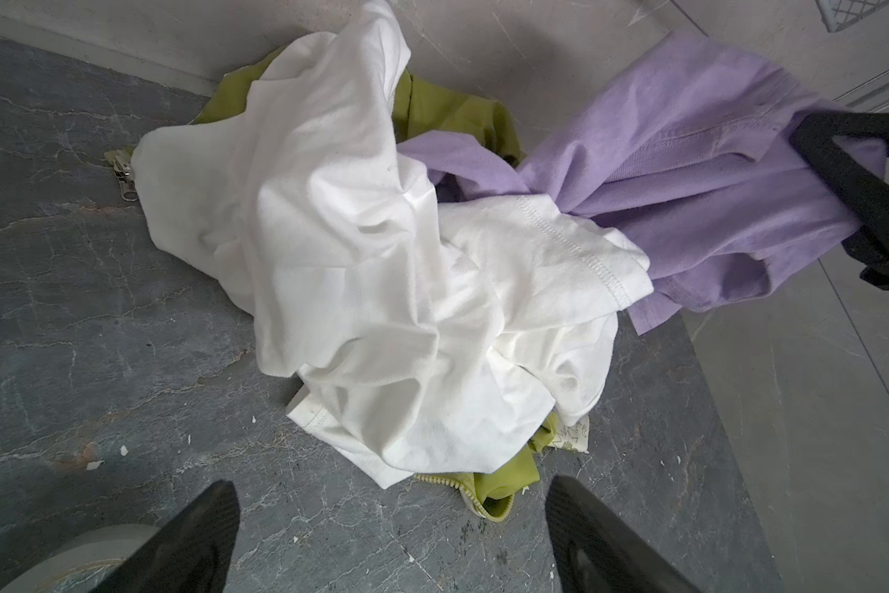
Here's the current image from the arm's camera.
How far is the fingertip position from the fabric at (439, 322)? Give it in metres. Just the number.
0.136

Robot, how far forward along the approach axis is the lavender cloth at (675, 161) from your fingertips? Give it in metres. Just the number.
0.185

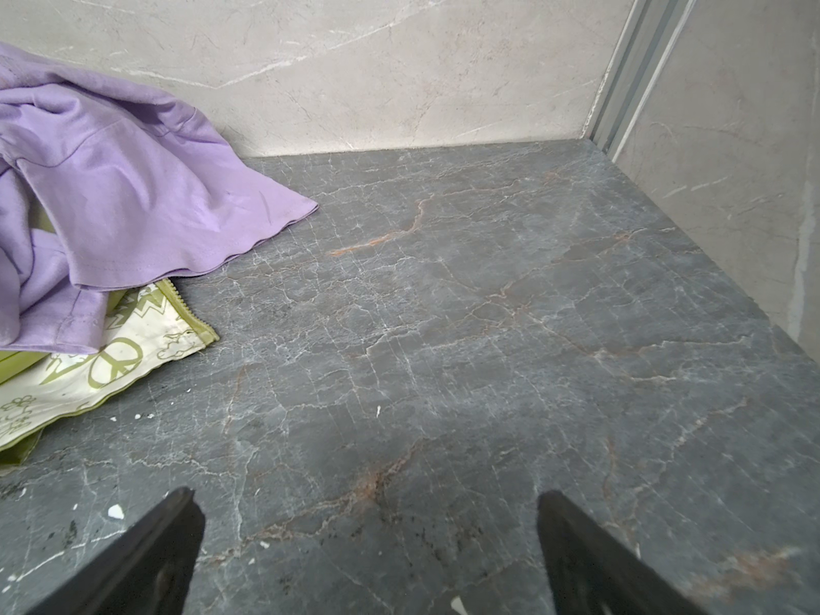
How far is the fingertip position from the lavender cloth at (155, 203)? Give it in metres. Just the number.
0.288

